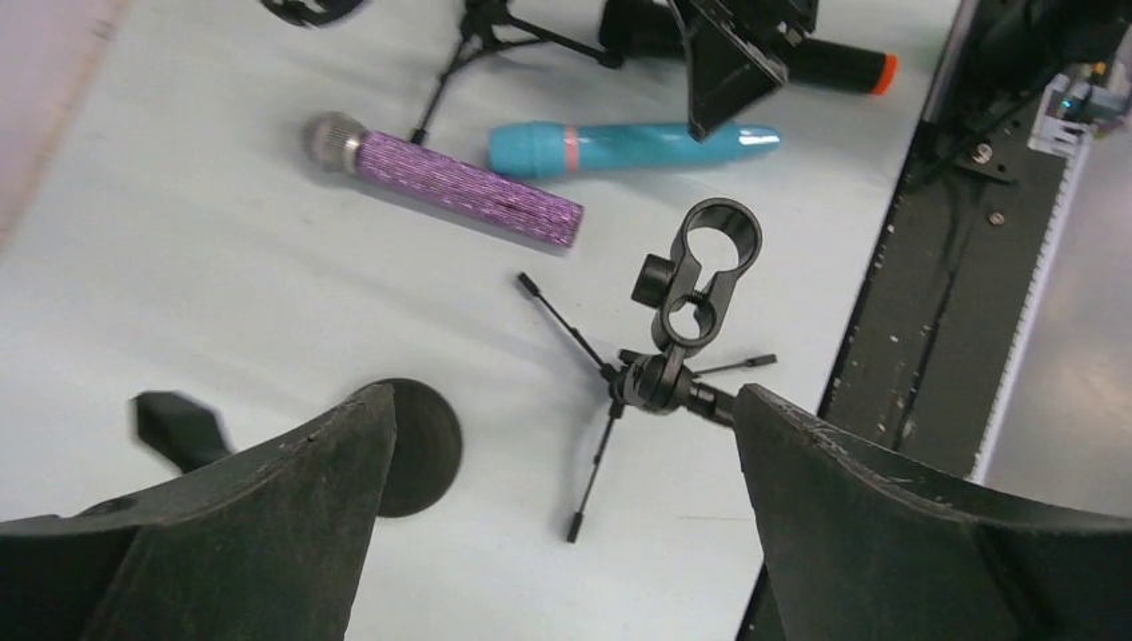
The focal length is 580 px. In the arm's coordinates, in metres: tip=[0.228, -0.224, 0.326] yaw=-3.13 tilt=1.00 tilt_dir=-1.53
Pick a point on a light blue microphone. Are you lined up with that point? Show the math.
Light blue microphone: pixel (535, 150)
Where the gripper would land if lowered straight down: (591, 397)
Error right in the picture ~ -0.040 m
Error up in the picture ~ 0.192 m
Picture right, in the arm's axes = (cos(yaw), sin(yaw)) = (cos(-3.13), sin(-3.13)) = (-1.000, -0.012)
Picture up, in the arm's axes = (-sin(yaw), cos(yaw)) = (0.012, -1.000)
Move = error right * picture right + error up * picture up = -0.040 * (-1.000, -0.012) + 0.192 * (0.012, -1.000) = (0.042, -0.192) m
Goal = tip + move = (0.228, -0.224) + (0.042, -0.192) = (0.270, -0.416) m
Length of the move = sqrt(0.042**2 + (-0.192)**2) = 0.197 m
Lined up (within 0.02 m)? 0.197 >= 0.02, so no
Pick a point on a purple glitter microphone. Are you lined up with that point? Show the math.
Purple glitter microphone: pixel (398, 166)
Where the gripper would land if lowered straight down: (591, 397)
Error right in the picture ~ -0.151 m
Error up in the picture ~ 0.185 m
Picture right, in the arm's axes = (cos(yaw), sin(yaw)) = (cos(-3.13), sin(-3.13)) = (-1.000, -0.012)
Picture up, in the arm's axes = (-sin(yaw), cos(yaw)) = (0.012, -1.000)
Move = error right * picture right + error up * picture up = -0.151 * (-1.000, -0.012) + 0.185 * (0.012, -1.000) = (0.153, -0.183) m
Goal = tip + move = (0.228, -0.224) + (0.153, -0.183) = (0.381, -0.407) m
Length of the move = sqrt(0.153**2 + (-0.183)**2) = 0.239 m
Lined up (within 0.02 m)? 0.239 >= 0.02, so no
